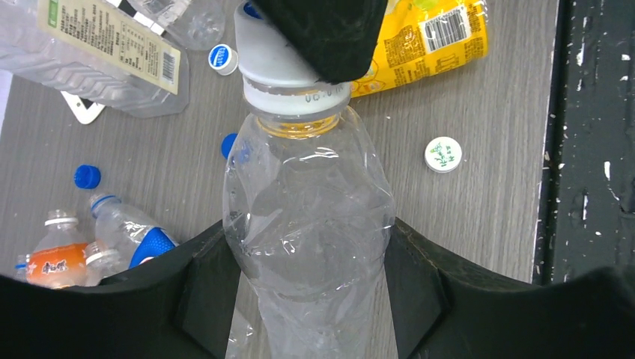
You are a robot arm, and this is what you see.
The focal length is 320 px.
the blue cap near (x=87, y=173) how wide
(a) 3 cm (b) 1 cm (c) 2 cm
(a)
